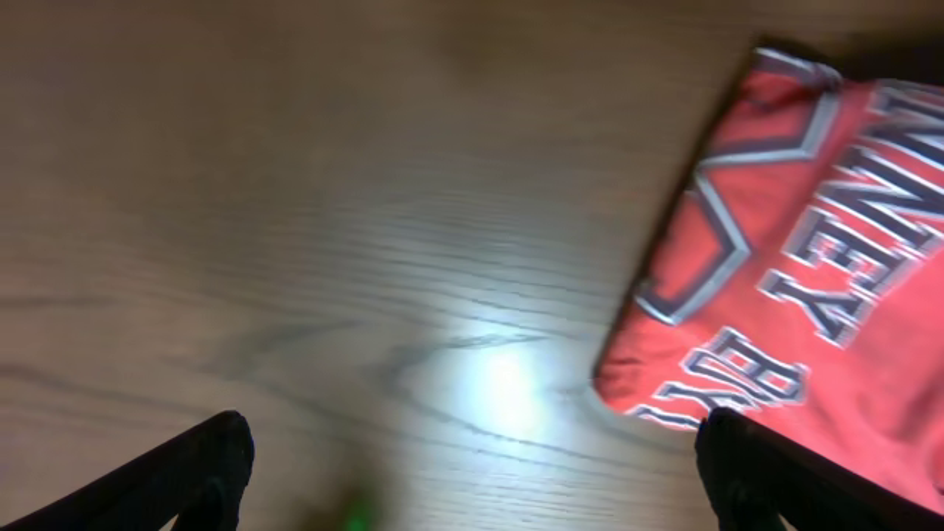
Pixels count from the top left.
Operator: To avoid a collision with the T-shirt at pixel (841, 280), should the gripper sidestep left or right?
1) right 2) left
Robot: 2
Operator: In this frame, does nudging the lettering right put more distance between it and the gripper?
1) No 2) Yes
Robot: 2
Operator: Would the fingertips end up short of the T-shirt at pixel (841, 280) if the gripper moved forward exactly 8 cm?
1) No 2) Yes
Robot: 2
